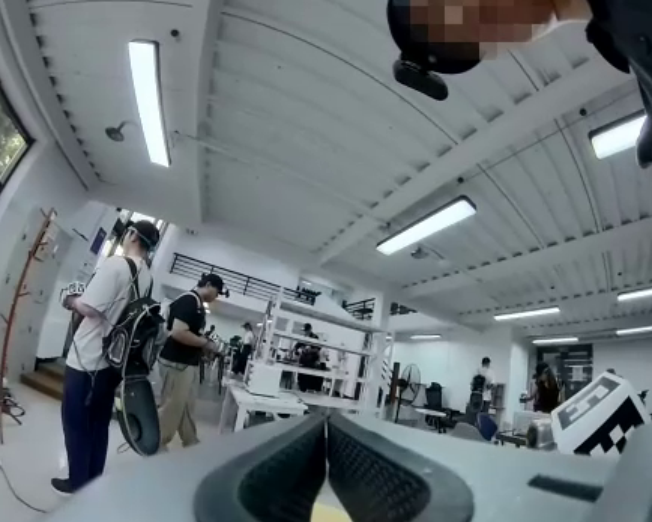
**Is point [460, 358] nearer the camera than point [191, 142], or is it the reverse?**
Point [191, 142].

**how far away is point [349, 127] from the camera in this shot
A rough figure will do. Write numbers in words.**
One hundred seventy-seven centimetres.

**Which is farther away in this picture, point [307, 152] or point [374, 215]?**
Point [374, 215].

**Could you check which is nearer to the camera, point [263, 224] or point [430, 227]?**
Point [430, 227].

